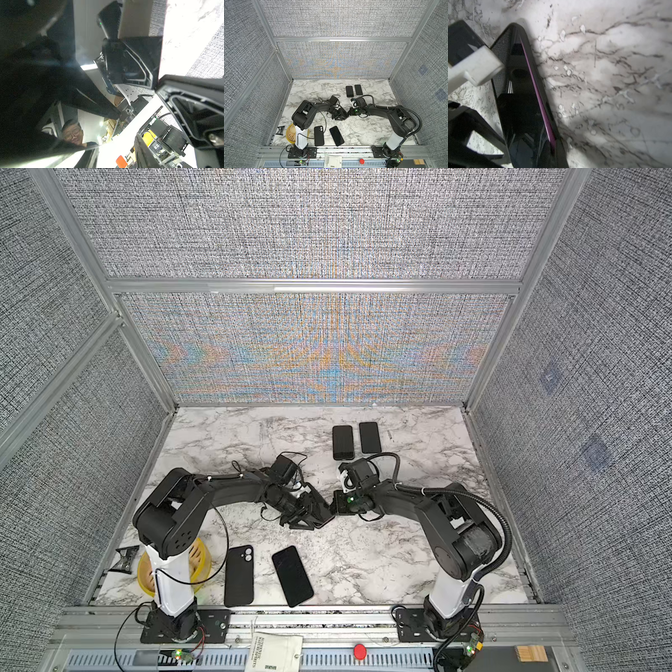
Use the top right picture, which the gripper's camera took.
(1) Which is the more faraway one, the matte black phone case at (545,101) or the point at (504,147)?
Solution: The point at (504,147).
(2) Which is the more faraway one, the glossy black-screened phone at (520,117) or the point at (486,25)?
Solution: The point at (486,25).
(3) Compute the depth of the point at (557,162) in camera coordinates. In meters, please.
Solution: 0.07 meters.
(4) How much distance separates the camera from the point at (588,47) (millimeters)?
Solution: 92 millimeters.
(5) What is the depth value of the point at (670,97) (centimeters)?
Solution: 7 centimeters.
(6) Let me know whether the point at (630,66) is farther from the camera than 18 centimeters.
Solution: No.
